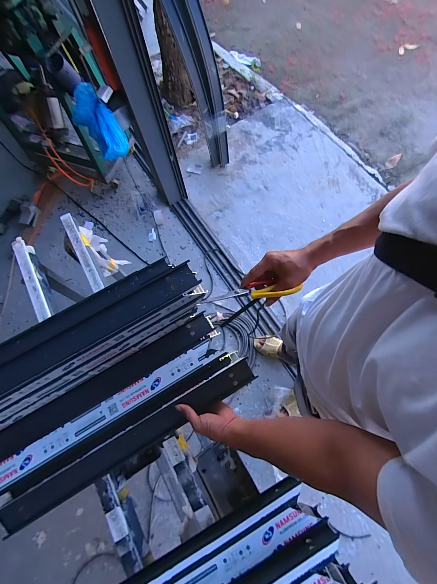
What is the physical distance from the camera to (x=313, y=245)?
1.629ft

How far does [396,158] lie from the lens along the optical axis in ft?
5.582

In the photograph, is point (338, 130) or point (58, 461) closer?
point (58, 461)

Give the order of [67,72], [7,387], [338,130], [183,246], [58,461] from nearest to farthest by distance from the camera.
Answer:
[7,387]
[58,461]
[67,72]
[183,246]
[338,130]

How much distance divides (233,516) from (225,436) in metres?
0.159

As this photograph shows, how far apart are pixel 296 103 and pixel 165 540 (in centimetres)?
263.9

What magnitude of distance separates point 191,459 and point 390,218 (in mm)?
614

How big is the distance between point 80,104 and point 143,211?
0.644m

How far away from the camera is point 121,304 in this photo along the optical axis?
0.482 metres

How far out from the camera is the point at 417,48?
1.806 m

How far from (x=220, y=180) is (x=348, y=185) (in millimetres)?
828

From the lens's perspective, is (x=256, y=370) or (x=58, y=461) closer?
(x=58, y=461)

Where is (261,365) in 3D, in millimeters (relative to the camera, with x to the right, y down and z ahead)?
(227, 388, 1340)

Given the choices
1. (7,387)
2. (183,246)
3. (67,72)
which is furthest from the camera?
(183,246)

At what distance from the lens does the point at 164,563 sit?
1.587 ft

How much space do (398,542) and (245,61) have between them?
8.283 feet

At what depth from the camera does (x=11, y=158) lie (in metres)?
1.765

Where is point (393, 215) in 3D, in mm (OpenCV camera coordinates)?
(179, -78, 260)

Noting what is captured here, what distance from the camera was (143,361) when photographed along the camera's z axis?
648mm

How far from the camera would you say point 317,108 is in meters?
1.813

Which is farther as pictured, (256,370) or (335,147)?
(335,147)

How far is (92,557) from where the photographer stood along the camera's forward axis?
1138 mm

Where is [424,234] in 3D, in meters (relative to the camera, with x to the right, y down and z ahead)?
(0.175, -0.049, 0.217)
